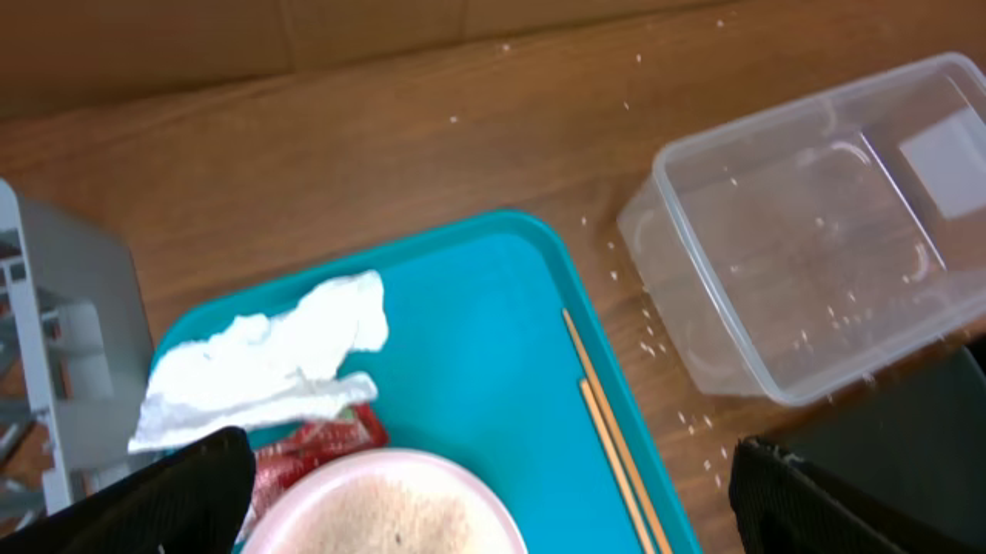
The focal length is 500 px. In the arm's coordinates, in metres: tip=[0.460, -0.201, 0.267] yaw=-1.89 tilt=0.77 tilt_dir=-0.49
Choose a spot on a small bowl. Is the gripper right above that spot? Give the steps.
Small bowl: at (402, 463)
Going straight down, the gripper lands at: (425, 437)
Gap right in the picture ≈ -0.014 m
Gap up in the picture ≈ -0.017 m
Picture right, in the arm's axes = (cos(yaw), sin(yaw)) = (cos(-1.89), sin(-1.89)) = (-0.314, -0.949)
Picture up, in the arm's axes = (-sin(yaw), cos(yaw)) = (0.949, -0.314)
Move = gap right * picture right + gap up * picture up = -0.014 * (-0.314, -0.949) + (-0.017) * (0.949, -0.314) = (-0.012, 0.019) m
Target = tip + move = (0.460, -0.201) + (-0.012, 0.019) = (0.448, -0.182) m
Distance to move = sqrt((-0.012)^2 + 0.019^2) = 0.022 m
Lined up (within 0.02 m)? 0.022 >= 0.02, so no
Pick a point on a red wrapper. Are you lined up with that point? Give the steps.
Red wrapper: at (324, 440)
Going straight down, the gripper lands at: (425, 437)
Gap right in the picture ≈ -0.065 m
Gap up in the picture ≈ -0.004 m
Picture right, in the arm's axes = (cos(yaw), sin(yaw)) = (cos(-1.89), sin(-1.89)) = (-0.314, -0.949)
Picture up, in the arm's axes = (-sin(yaw), cos(yaw)) = (0.949, -0.314)
Move = gap right * picture right + gap up * picture up = -0.065 * (-0.314, -0.949) + (-0.004) * (0.949, -0.314) = (0.017, 0.063) m
Target = tip + move = (0.460, -0.201) + (0.017, 0.063) = (0.477, -0.138) m
Distance to move = sqrt(0.017^2 + 0.063^2) = 0.065 m
Lined up (within 0.02 m)? 0.065 >= 0.02, so no
